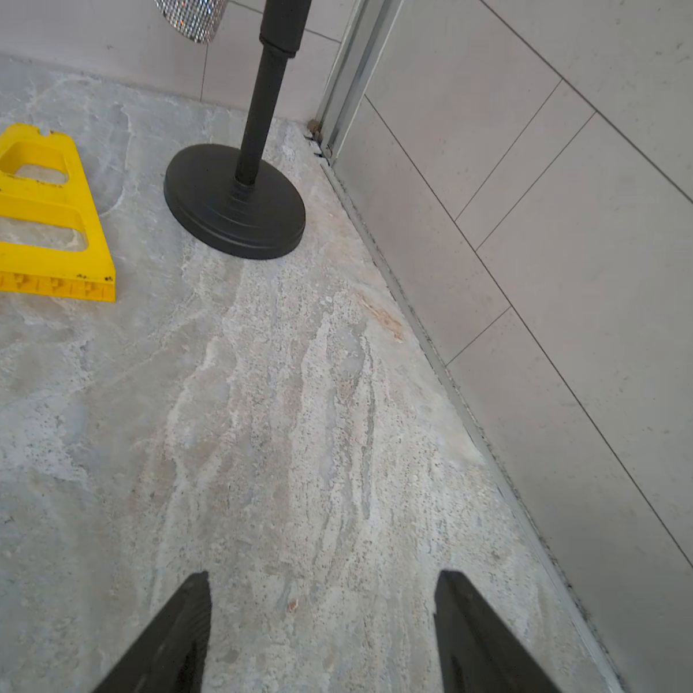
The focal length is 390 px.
Which way and how far, horizontally and vertically, to line the fingers up with the microphone stand seen at (x=234, y=204)? Give it in m. Return JSON. Positive means left and up. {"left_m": 0.079, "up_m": 0.056}
Which way and how far, horizontally and vertically, to line the fingers up with the yellow triangular block seen at (x=9, y=222)? Give it in m. Return JSON. Positive means left and up. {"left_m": 0.202, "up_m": 0.055}
How far forward is the microphone stand seen at (x=234, y=204), measured from the fingertips along where the gripper points? Give it in m. Return JSON. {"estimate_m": 0.288}
What's the range from the camera to the yellow triangular block seen at (x=9, y=222)? Give it in m. Return JSON. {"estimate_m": 0.246}
